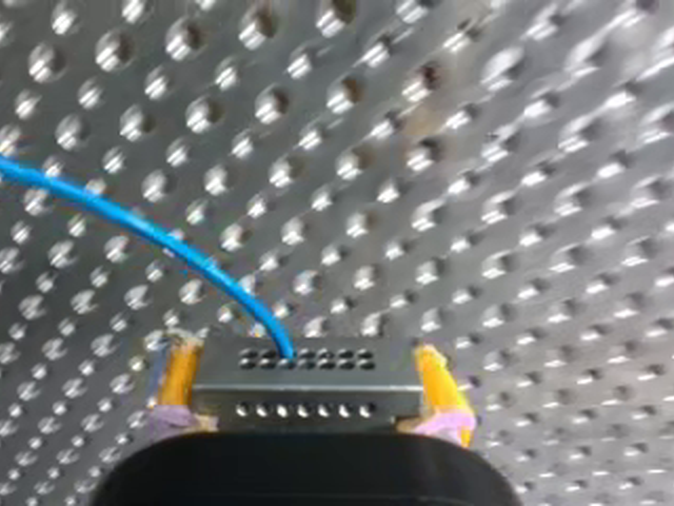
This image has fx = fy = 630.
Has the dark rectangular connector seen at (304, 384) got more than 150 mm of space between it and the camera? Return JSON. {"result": false}
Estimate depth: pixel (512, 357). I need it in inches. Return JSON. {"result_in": 8.7}
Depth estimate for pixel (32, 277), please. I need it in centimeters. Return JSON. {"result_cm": 21.3}
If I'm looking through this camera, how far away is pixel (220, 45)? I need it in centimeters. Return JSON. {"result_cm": 16.6}
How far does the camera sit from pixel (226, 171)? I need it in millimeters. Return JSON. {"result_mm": 186}
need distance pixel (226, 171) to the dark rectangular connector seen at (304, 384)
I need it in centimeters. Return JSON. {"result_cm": 8.6}
